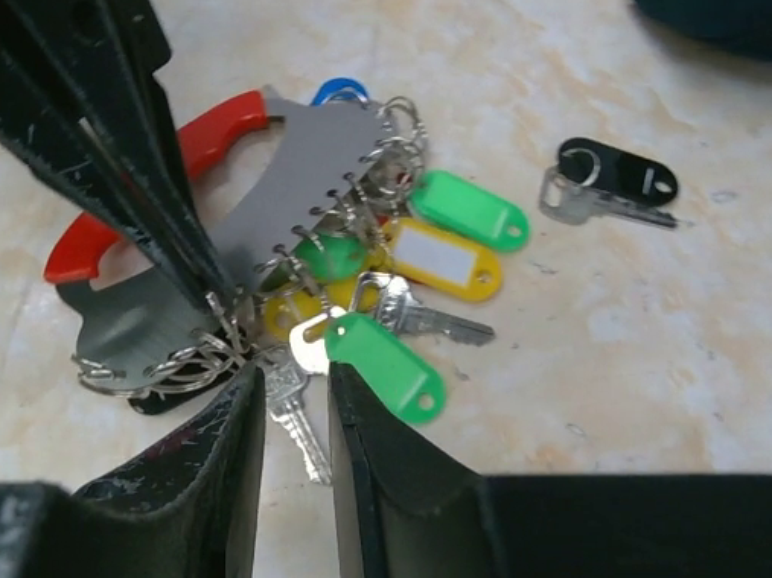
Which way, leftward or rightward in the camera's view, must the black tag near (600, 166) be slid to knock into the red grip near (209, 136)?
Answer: leftward
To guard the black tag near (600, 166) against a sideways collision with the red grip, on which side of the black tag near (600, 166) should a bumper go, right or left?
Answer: left
